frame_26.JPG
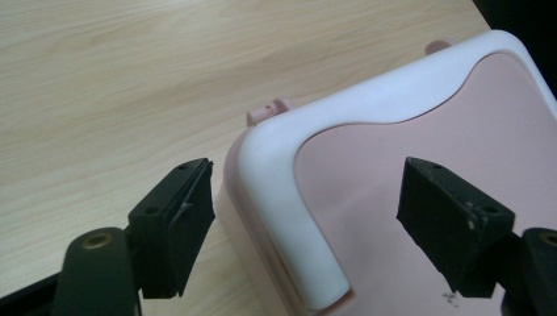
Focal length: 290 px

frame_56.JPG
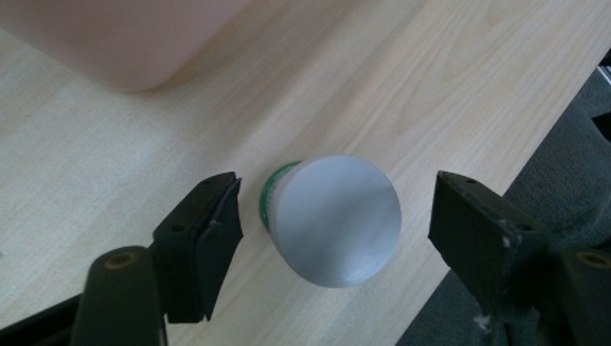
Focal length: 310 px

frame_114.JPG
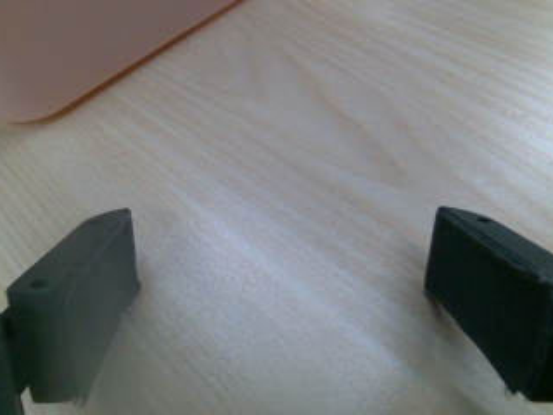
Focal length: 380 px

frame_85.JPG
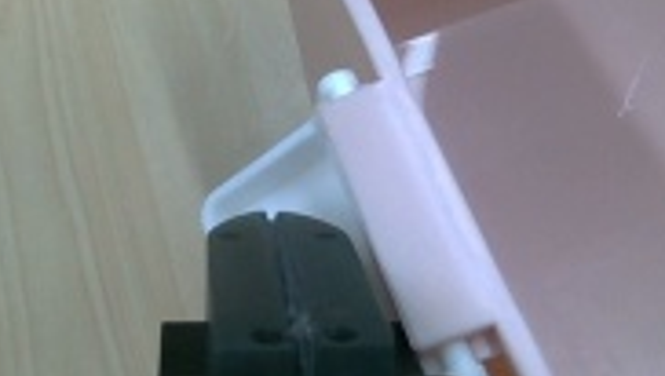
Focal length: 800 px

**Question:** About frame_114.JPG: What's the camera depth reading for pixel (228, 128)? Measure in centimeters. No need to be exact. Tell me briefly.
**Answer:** The scene depth at pixel (228, 128) is 13cm.

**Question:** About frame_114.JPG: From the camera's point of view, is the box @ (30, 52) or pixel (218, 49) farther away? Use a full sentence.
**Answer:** Out of pixel (218, 49) and the box @ (30, 52), the one further from the camera is pixel (218, 49).

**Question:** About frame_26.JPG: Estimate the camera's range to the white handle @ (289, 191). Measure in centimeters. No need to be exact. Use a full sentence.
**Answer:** From where the picture was taken, the white handle @ (289, 191) is about 12cm away.

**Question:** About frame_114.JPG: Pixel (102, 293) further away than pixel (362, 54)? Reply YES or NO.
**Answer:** NO

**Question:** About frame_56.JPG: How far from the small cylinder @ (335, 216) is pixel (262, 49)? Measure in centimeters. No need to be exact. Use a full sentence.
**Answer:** Measured in 3D, the distance from pixel (262, 49) to the small cylinder @ (335, 216) is 9cm.

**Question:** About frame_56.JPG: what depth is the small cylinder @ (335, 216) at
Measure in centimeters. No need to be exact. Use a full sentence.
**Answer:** As far as I can tell, the small cylinder @ (335, 216) is 10cm from the camera.

